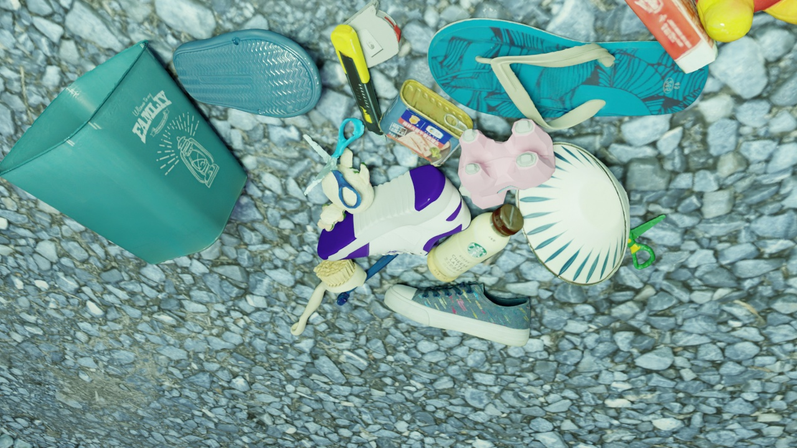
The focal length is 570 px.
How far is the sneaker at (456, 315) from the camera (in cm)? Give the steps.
Edges: (386, 290), (530, 324)
True span across the line of sight ≈ 23.4 cm
Span in the image = √((530 - 386)² + (324 - 290)²) = 148 px
Depth = focal length × true span / span in the image = 570 × 23.4 / 148 = 90.1 cm
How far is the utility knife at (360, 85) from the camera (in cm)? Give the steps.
Edges: (339, 24), (382, 134)
True span across the line of sight ≈ 14.0 cm
Span in the image = √((382 - 339)² + (134 - 24)²) = 118 px
Depth = focal length × true span / span in the image = 570 × 14.0 / 118 = 67.6 cm
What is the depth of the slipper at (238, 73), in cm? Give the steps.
Edges: (173, 54), (321, 84)
True span across the line of sight ≈ 18.0 cm
Span in the image = √((321 - 173)² + (84 - 54)²) = 151 px
Depth = focal length × true span / span in the image = 570 × 18.0 / 151 = 67.9 cm
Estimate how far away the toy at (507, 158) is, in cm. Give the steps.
Edges: (458, 164), (555, 163)
True span across the line of sight ≈ 11.4 cm
Span in the image = √((555 - 458)² + (164 - 163)²) = 97 px
Depth = focal length × true span / span in the image = 570 × 11.4 / 97 = 67.0 cm
